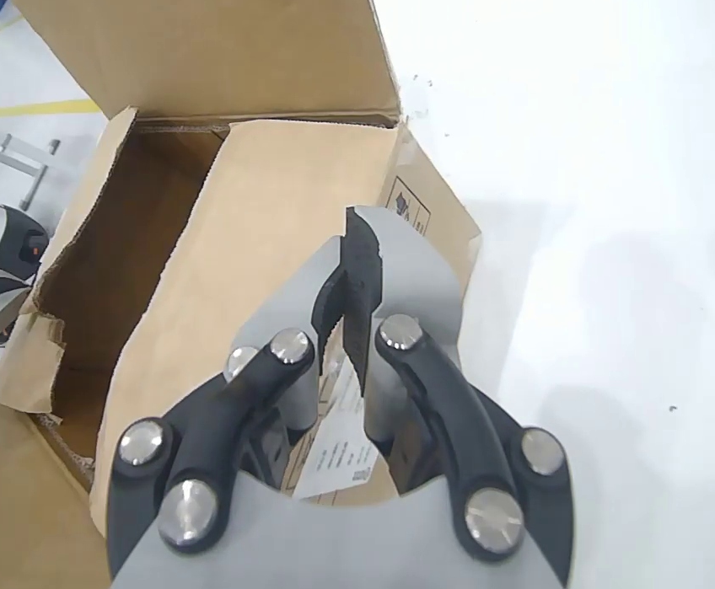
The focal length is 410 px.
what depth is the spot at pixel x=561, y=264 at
28.4 cm
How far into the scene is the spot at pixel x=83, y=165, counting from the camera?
205.2 cm
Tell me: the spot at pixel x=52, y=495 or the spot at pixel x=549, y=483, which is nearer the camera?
the spot at pixel x=549, y=483
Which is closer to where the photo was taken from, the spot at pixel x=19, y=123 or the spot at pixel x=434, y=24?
the spot at pixel x=434, y=24
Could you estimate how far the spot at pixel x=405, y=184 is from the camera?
19.3 cm
